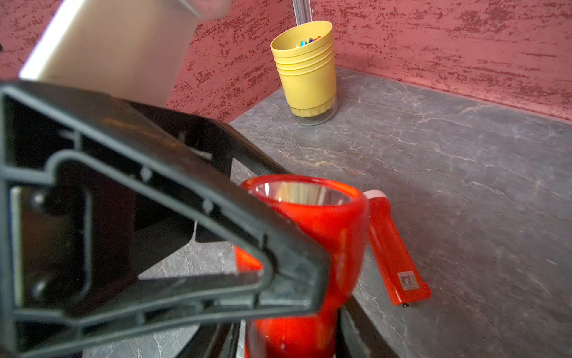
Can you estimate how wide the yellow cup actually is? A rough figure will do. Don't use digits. Four inches
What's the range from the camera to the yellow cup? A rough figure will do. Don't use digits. Fourteen inches
